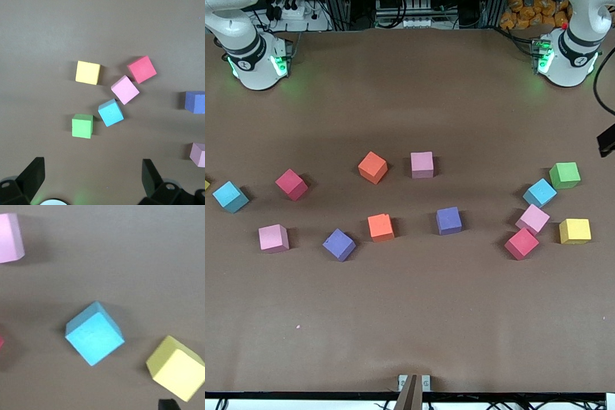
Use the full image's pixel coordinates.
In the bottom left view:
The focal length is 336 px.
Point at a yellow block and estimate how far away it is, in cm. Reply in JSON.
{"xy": [177, 368], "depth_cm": 48.1}
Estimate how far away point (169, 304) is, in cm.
52.0
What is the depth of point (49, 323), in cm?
52.7
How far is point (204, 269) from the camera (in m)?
0.508
